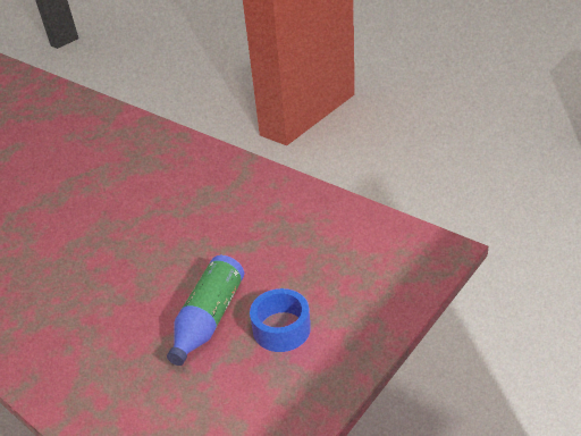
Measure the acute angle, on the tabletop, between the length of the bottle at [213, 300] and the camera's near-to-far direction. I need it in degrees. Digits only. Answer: 22
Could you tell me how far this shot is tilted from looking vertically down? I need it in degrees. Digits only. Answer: 51
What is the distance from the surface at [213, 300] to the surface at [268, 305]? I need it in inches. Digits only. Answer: 3.8
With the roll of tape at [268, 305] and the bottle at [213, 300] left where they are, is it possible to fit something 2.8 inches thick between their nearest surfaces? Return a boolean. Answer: false
